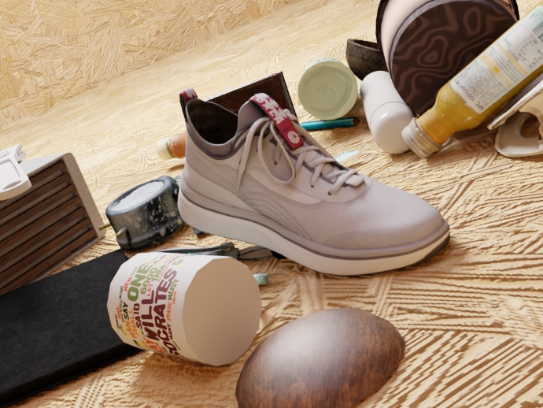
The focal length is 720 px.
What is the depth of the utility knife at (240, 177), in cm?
78.9
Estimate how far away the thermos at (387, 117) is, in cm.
86.6
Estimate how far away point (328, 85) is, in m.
0.975
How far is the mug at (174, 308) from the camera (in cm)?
54.3
